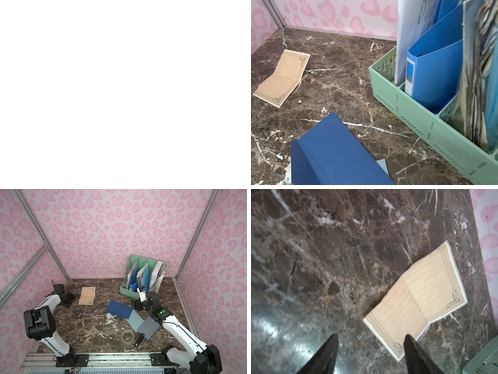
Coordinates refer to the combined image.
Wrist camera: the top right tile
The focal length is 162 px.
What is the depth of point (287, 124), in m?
0.430
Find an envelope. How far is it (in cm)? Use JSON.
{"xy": [341, 170], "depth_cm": 33.0}
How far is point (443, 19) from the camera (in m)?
0.241
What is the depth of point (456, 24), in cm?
26.3
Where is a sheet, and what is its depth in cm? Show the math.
Pixel: (283, 78)
Endpoints: (266, 102), (302, 52)
Size in the image = √((302 - 266)² + (102 - 52)²) = 62 px
True size ≈ 18.6 cm
Depth = focal length × true size / size in the image = 162 × 18.6 / 62 = 48.6 cm
